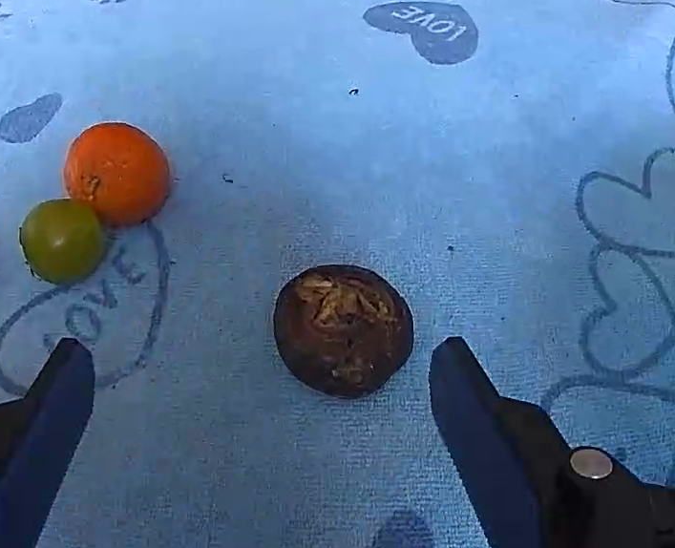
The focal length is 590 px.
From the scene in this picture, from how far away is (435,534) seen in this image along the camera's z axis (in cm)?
14.5

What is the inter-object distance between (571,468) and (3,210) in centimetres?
22.3

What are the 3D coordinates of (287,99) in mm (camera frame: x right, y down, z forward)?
(-22, -79, 259)

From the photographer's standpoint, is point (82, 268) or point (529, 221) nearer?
point (82, 268)

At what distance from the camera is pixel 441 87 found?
265 millimetres

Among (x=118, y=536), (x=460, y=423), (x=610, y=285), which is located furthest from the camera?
(x=610, y=285)

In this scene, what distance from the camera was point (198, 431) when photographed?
163mm

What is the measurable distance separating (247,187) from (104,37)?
160mm

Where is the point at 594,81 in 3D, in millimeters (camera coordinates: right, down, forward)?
(132, -92, 266)

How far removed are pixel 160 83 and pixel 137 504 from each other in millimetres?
201

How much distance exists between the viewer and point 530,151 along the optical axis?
0.775 feet

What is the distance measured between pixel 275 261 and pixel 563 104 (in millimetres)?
157

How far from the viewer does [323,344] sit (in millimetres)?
161

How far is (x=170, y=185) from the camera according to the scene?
20.7 cm

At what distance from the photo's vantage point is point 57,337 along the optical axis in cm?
17.9

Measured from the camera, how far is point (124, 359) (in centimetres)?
17.6

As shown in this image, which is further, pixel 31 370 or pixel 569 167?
pixel 569 167

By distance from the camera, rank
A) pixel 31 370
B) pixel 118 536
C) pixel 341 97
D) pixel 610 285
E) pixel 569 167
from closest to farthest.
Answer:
pixel 118 536, pixel 31 370, pixel 610 285, pixel 569 167, pixel 341 97

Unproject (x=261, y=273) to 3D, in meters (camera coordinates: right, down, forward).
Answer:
(-0.026, 0.000, 0.198)

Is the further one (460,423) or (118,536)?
(118,536)

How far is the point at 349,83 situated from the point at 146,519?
0.207 metres

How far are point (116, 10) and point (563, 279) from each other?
0.303 metres

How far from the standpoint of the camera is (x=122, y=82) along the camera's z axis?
0.880ft
